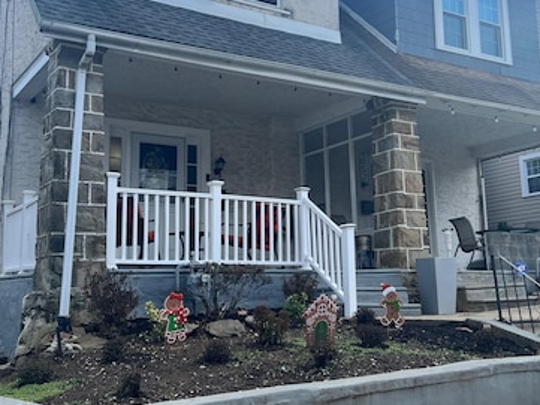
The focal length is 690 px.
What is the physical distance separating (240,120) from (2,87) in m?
3.87

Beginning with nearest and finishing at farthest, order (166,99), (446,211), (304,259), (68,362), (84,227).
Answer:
1. (68,362)
2. (84,227)
3. (304,259)
4. (166,99)
5. (446,211)

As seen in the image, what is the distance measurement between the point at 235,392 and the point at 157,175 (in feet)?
22.7

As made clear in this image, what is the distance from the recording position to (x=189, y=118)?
37.4 ft

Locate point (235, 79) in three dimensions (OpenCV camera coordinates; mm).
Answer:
(-495, -1772, 9872)

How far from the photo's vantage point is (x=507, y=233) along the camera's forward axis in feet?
37.4

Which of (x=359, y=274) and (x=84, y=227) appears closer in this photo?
(x=84, y=227)

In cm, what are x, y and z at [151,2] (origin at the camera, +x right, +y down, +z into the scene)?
(-161, -274, 934)

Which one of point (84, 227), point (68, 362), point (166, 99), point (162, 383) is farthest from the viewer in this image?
point (166, 99)

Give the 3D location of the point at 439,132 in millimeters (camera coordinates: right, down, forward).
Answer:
(3320, -1382, 13343)

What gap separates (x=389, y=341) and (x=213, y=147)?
575cm

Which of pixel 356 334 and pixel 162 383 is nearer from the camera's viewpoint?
pixel 162 383

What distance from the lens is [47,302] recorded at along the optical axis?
714 centimetres

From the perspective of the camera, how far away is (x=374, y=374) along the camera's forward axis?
529cm

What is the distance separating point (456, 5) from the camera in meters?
12.7

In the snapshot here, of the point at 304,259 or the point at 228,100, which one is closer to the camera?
the point at 304,259

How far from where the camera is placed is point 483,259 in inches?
459

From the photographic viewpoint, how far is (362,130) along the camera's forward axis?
38.7 feet

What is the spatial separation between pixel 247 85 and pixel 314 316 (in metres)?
5.14

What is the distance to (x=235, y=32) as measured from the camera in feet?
31.4

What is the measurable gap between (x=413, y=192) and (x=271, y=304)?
10.3 feet

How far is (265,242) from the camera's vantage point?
9.44 metres

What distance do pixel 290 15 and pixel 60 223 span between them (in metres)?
5.32
